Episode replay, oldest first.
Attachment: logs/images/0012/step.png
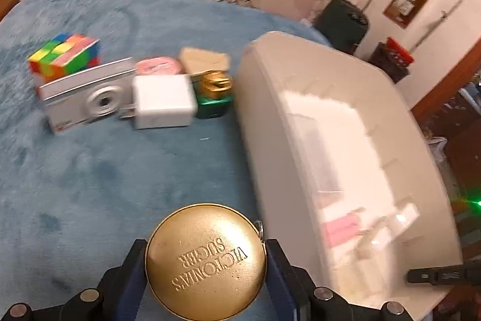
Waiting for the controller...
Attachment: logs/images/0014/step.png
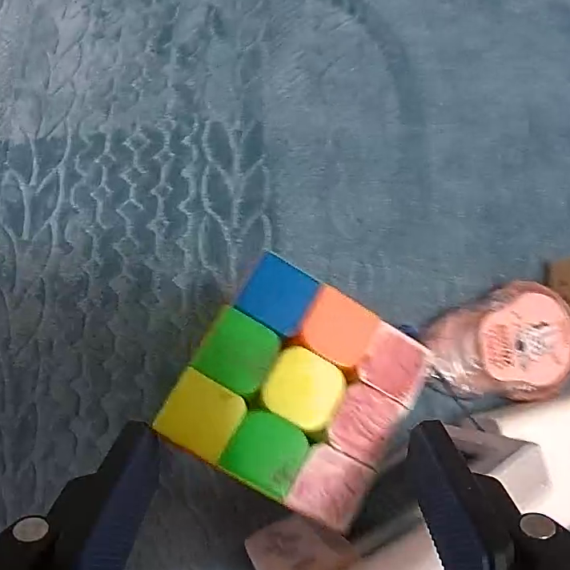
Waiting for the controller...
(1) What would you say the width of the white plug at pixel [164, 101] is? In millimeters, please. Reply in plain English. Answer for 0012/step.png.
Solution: That'd be about 62 millimetres.
